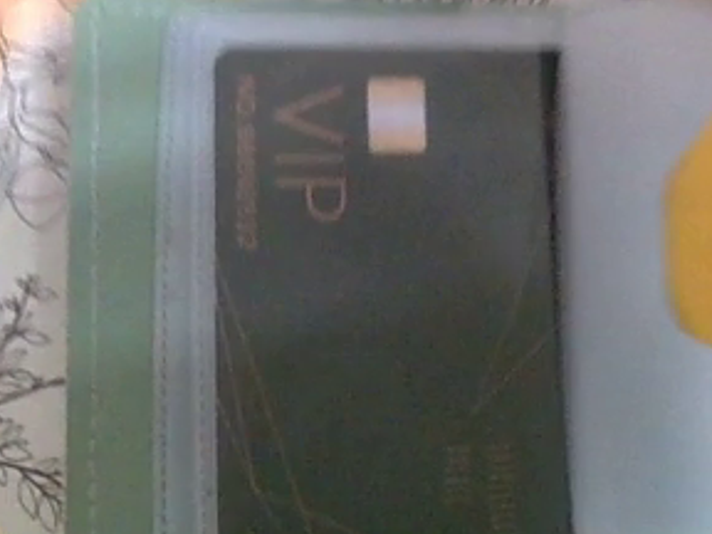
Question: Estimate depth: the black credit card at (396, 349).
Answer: 5.4in.

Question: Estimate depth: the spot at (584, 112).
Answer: 5.6in.

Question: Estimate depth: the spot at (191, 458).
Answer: 5.4in.

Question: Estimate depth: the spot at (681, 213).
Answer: 3.2in.

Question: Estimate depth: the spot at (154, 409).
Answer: 5.4in.

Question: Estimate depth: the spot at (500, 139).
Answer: 5.6in.

